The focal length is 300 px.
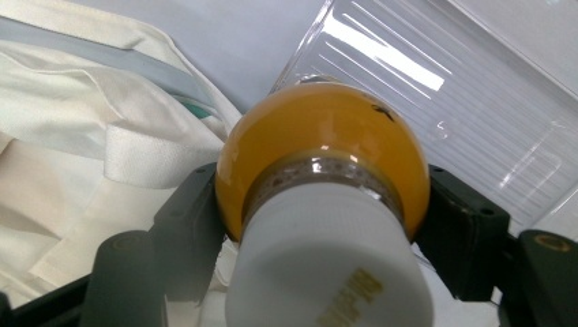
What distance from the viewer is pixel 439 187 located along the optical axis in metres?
0.087

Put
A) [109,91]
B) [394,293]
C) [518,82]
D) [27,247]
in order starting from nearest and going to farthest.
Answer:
1. [394,293]
2. [109,91]
3. [518,82]
4. [27,247]

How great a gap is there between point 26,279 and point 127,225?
0.260 feet

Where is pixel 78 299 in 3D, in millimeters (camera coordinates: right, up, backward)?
(-45, -29, -62)

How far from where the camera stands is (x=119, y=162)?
0.130 meters

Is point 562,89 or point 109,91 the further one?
point 562,89

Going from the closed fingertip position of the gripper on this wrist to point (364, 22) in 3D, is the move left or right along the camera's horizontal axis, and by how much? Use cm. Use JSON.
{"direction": "right", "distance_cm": 4.6}

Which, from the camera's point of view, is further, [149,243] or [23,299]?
[23,299]

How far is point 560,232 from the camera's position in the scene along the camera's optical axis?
0.262 metres

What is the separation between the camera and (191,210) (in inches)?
2.99

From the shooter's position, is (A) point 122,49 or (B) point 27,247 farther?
(B) point 27,247

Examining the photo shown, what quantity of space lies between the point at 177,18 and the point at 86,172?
157 mm

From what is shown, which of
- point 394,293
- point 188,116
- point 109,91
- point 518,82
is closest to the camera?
point 394,293

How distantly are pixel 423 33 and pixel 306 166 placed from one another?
0.198 metres

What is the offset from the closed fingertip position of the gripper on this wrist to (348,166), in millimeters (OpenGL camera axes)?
(5, 6, 42)

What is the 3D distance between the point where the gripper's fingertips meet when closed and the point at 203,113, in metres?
0.128

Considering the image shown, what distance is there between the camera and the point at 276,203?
0.062m

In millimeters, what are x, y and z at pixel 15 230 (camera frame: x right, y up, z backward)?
(-234, -58, -252)

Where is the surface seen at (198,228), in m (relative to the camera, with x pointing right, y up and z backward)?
(-0.023, -0.017, -0.075)

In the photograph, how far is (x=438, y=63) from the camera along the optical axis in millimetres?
222

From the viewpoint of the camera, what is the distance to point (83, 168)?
0.856 ft

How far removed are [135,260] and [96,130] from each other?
0.148 meters

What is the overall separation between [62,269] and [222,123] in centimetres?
19.1

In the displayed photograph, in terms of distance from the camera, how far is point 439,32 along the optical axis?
21.5cm

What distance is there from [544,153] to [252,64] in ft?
0.808

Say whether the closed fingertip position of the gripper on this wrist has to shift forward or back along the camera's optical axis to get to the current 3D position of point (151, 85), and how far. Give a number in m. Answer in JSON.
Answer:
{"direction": "forward", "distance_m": 0.072}

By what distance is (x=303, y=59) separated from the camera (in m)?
0.224
